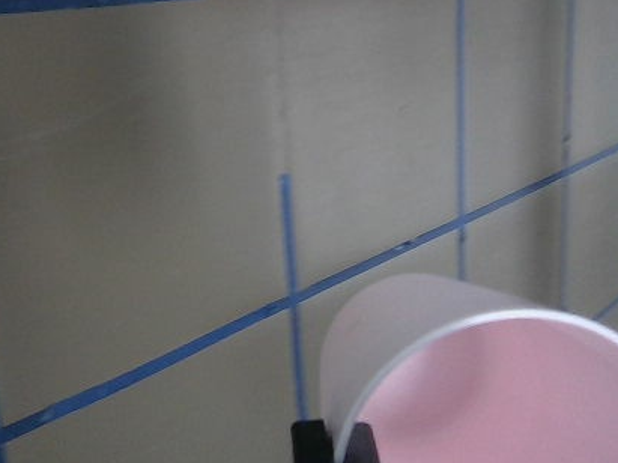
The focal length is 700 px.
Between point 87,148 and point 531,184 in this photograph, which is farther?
point 531,184

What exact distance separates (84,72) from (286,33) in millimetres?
172

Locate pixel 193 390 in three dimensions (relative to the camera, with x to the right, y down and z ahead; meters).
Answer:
(-0.089, 0.122, 0.534)

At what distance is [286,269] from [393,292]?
0.383 m

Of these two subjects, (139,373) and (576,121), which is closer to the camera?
(139,373)

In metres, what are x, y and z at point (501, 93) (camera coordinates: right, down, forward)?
(0.198, -0.142, 0.723)

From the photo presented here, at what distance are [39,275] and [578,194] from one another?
673 mm

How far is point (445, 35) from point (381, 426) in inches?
20.16

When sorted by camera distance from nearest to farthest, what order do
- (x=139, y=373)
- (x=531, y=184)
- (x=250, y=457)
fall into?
(x=139, y=373)
(x=250, y=457)
(x=531, y=184)

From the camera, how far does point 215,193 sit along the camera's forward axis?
520 millimetres

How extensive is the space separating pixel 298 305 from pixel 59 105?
0.263 meters

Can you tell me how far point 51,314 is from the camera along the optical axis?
1.439 feet

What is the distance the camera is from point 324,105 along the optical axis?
1.879ft

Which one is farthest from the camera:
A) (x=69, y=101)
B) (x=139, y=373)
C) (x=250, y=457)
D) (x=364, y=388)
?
(x=250, y=457)

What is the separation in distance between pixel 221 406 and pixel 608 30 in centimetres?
66.7

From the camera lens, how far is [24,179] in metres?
0.411

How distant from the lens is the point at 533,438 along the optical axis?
7.89 inches

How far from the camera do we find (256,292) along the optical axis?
1.840 ft

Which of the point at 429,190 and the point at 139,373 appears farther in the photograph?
the point at 429,190

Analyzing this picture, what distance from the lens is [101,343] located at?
1.537ft

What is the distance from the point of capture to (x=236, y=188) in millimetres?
532

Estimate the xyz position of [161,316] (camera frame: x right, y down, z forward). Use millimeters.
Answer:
(-107, 62, 502)

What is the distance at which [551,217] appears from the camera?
0.831 metres
